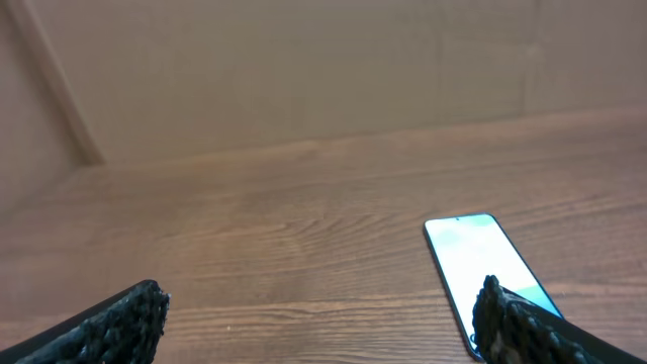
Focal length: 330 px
How much distance separates the camera from the spot at pixel <290, 173>?
A: 30.4 cm
B: 10.3 cm
C: 52.4 cm
D: 17.7 cm
C
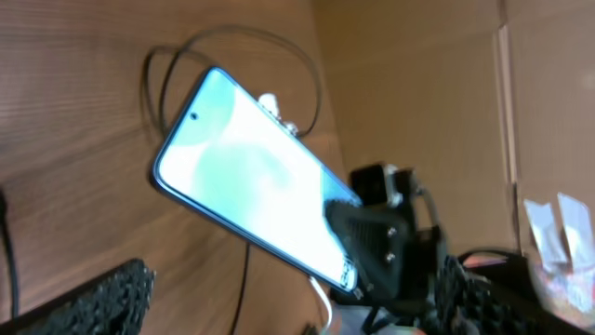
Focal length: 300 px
How much distance separates the camera from the spot at pixel <343, 223>?
A: 11.6 cm
B: 20.4 cm
B
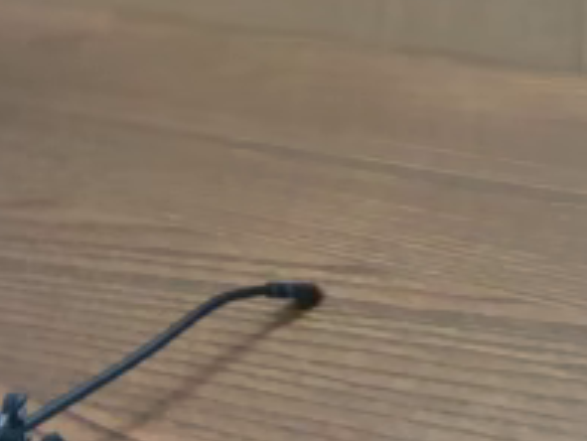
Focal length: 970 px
How much distance separates the camera from the spot at pixel <347, 28>?
A: 268.9 cm
B: 138.1 cm
C: 70.9 cm
D: 36.4 cm
C
